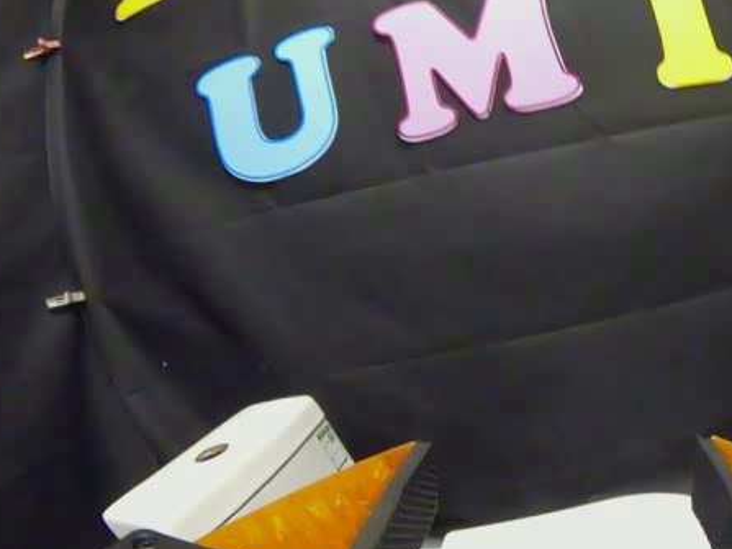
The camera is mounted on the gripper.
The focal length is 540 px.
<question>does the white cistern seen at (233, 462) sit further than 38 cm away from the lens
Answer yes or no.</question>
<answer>yes</answer>
